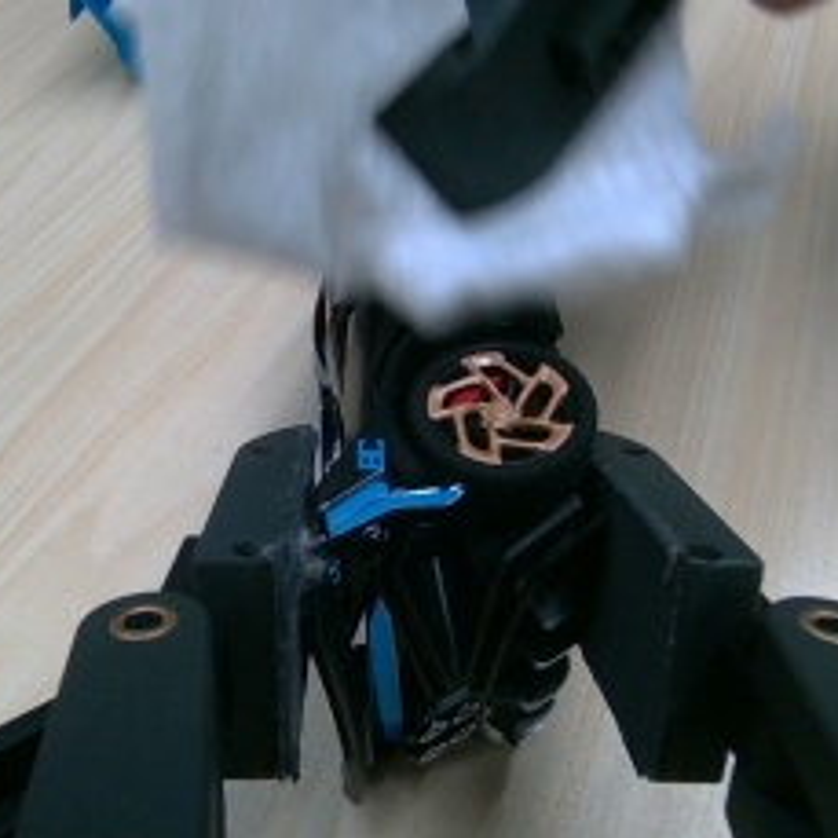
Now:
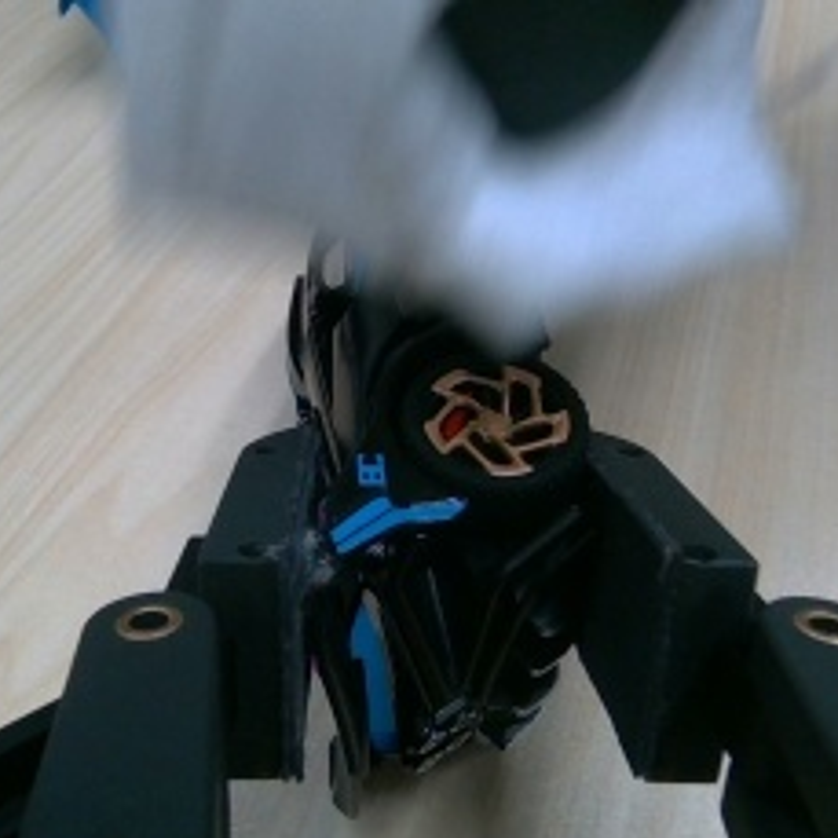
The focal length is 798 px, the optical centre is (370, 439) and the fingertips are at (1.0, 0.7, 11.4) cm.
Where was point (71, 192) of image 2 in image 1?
[73, 199]
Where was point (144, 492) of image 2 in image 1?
[126, 516]
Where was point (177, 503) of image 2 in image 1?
[159, 529]
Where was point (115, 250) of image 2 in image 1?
[113, 261]
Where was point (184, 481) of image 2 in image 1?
[169, 506]
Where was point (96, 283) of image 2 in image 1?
[92, 295]
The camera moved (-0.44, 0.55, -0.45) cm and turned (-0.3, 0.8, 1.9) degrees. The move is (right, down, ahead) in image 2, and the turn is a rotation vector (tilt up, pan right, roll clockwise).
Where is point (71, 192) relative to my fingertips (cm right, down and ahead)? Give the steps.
In image 1: (73, 199)
Lens distortion: small
Corrected for the turn = (73, 199) rotated by (0.3, -0.8, -1.9) degrees = (52, 203)
Shift in x = 52 - 71 = -19 px
Pixels from centre = 52 - 370 = -318 px
Depth = (focal length · move right - pixels from centre · move ahead) / shift = (798 · (-0.44) - (-318) · (-0.45)) / (-19) = (-351.12 - 143.1) / (-19) = -494.22 / (-19) = 26.0 cm
Right of the camera = (x - centre x) · depth / focal length = (71 - 370) · 26.0 / 798 = -9.7 cm
Down from the camera = (y - centre y) · depth / focal length = (192 - 439) · 26.0 / 798 = -8.0 cm
Offset = (right, down, depth) - fingertips = (-9.7, -8.0, 26.0) - (1.0, 0.7, 11.4) = (-10.7, -8.7, 14.6) cm
Between the fingers? no
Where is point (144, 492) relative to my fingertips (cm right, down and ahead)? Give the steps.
In image 1: (126, 516)
Lens distortion: small
Corrected for the turn = (126, 516) rotated by (0.3, -0.8, -1.9) degrees = (117, 520)
Shift in y = 520 - 492 = 28 px
Pixels from centre = 520 - 439 = 81 px
Depth = (focal length · move down - pixels from centre · move ahead) / shift = (798 · 0.55 - 81 · (-0.45)) / 28 = (438.9 - (-36.45)) / 28 = 475.35 / 28 = 17.0 cm
Right of the camera = (x - centre x) · depth / focal length = (144 - 370) · 17.0 / 798 = -4.8 cm
Down from the camera = (y - centre y) · depth / focal length = (492 - 439) · 17.0 / 798 = 1.1 cm
Offset = (right, down, depth) - fingertips = (-4.8, 1.1, 17.0) - (1.0, 0.7, 11.4) = (-5.8, 0.4, 5.6) cm
Between the fingers? no
